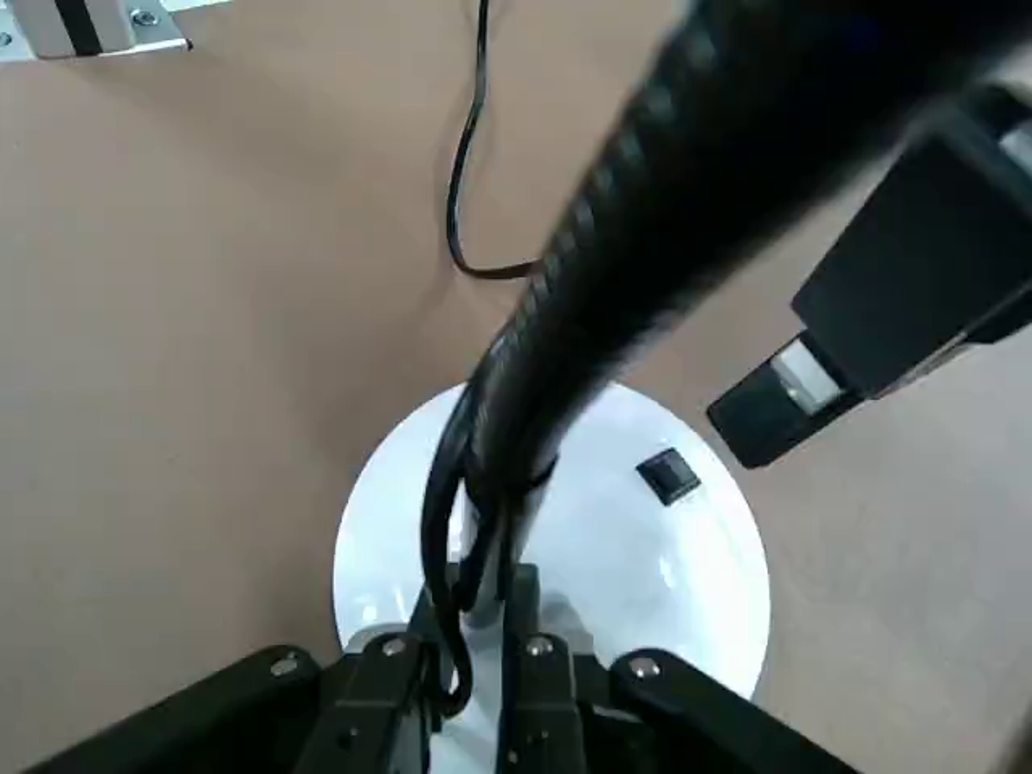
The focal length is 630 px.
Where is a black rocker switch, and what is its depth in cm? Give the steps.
Pixel: (665, 471)
Opposite edges: (654, 457), (682, 494)
Size in the image = √((682 − 654)² + (494 − 457)²) = 46 px
True size ≈ 1.6 cm
Depth = focal length × true size / size in the image = 630 × 1.6 / 46 = 21.9 cm
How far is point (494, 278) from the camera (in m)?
0.27
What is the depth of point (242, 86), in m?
0.29
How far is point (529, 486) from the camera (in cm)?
9.3
